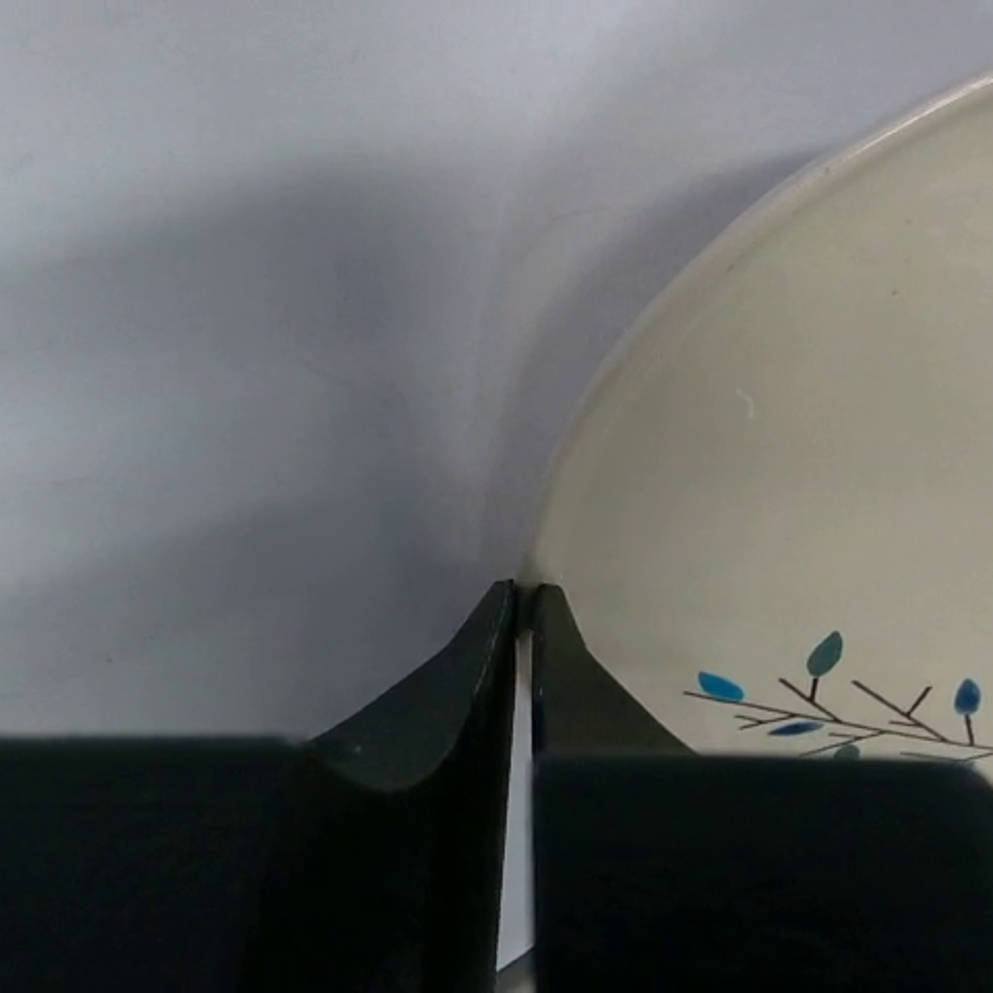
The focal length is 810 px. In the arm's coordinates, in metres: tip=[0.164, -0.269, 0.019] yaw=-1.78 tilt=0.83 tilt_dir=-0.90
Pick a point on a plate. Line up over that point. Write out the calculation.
Plate: pixel (884, 501)
Going straight down, the gripper lands at: (490, 576)
Gap right in the image ≈ 0.059 m
Gap up in the image ≈ 0.017 m
Image right, in the arm's axes = (cos(yaw), sin(yaw)) = (cos(-1.78), sin(-1.78)) = (-0.208, -0.978)
Image up, in the arm's axes = (-sin(yaw), cos(yaw)) = (0.978, -0.208)
Move = gap right · image right + gap up · image up = 0.059 · (-0.208, -0.978) + 0.017 · (0.978, -0.208) = (0.004, -0.061) m
Goal = tip + move = (0.164, -0.269) + (0.004, -0.061) = (0.168, -0.330) m
Distance to move = √(0.004² + (-0.061)²) = 0.061 m
Lined up before moving (within 0.02 m)? 0.061 ≥ 0.02, so no
